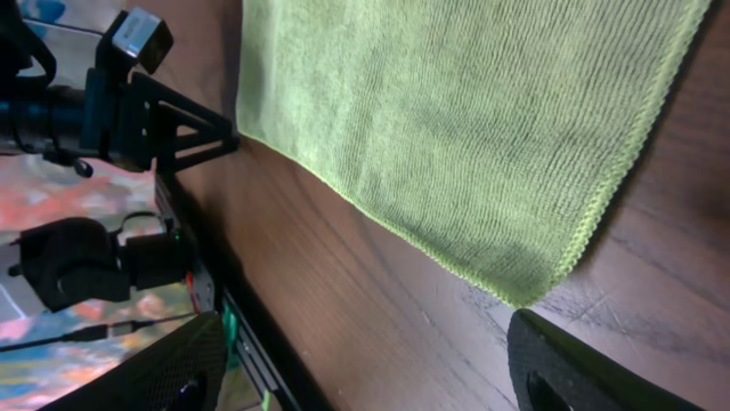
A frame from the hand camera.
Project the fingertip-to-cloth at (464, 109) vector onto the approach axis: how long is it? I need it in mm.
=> 96 mm.
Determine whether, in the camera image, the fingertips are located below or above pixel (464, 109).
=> Below.
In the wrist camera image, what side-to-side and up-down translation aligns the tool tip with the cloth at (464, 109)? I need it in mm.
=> Right: 45 mm, up: 41 mm.
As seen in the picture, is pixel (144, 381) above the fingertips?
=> No.
